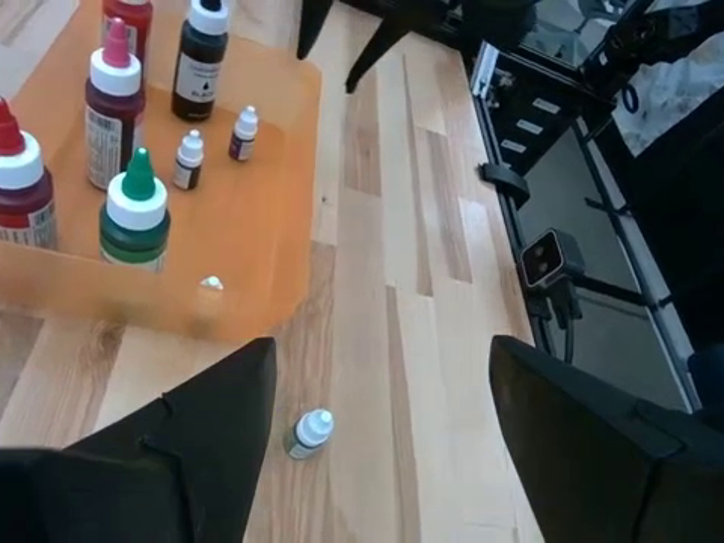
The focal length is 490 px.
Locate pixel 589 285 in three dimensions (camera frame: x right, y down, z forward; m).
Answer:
(0.951, 0.061, 2.083)

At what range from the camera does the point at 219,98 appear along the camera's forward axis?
44.2 cm

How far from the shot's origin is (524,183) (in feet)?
1.88

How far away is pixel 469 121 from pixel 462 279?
10.62 inches

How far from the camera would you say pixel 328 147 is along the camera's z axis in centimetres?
47.6

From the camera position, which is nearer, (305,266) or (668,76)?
(305,266)

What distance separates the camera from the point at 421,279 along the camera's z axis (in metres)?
0.42

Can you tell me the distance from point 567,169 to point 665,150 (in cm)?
44.5

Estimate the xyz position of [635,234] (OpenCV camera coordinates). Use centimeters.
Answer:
(134.0, -18.1, 243.9)

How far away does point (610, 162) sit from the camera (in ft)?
9.08

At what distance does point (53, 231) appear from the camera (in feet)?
0.88

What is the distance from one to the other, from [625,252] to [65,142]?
2509 mm

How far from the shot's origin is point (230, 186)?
395 millimetres

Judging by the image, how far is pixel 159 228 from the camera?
247 millimetres

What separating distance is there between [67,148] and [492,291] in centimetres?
36.7

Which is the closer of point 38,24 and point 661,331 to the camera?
point 38,24

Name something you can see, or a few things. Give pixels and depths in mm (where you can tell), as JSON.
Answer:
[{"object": "tiny food coloring bottle", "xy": [311, 435], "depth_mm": 269}, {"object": "bare wooden table", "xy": [430, 303], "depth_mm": 409}, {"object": "white cap", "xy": [207, 20]}, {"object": "orange tray", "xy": [266, 198], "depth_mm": 404}]

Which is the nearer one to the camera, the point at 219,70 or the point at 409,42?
the point at 219,70
